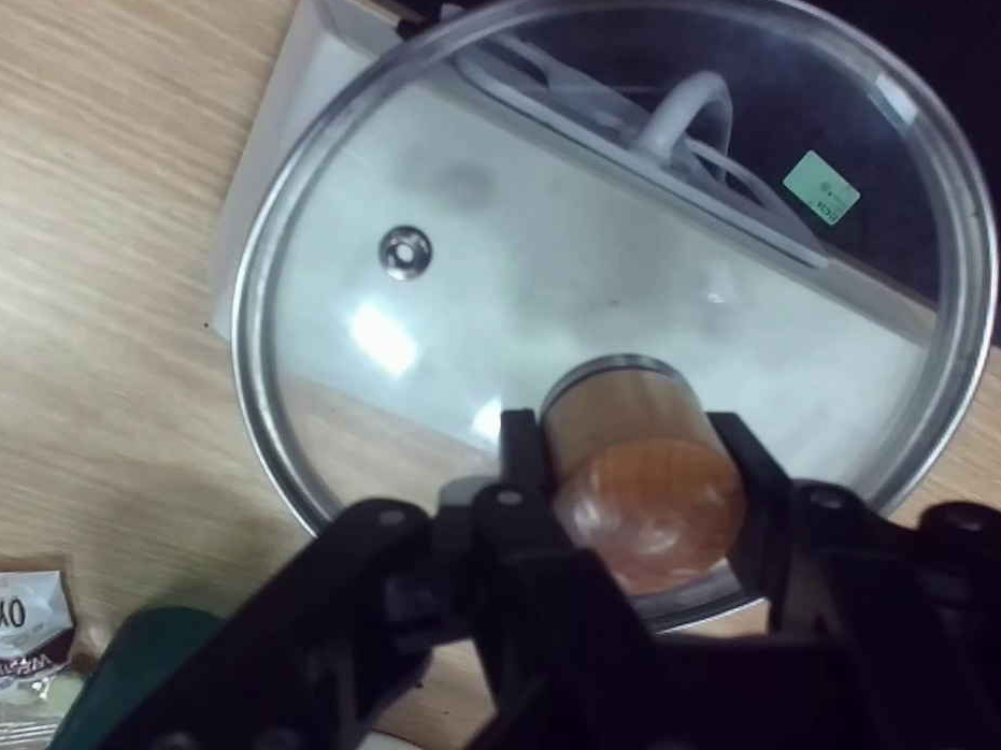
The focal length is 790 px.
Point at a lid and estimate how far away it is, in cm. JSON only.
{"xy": [643, 171], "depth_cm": 18.2}
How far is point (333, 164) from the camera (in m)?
0.17
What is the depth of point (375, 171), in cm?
17.6
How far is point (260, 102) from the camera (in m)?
0.22
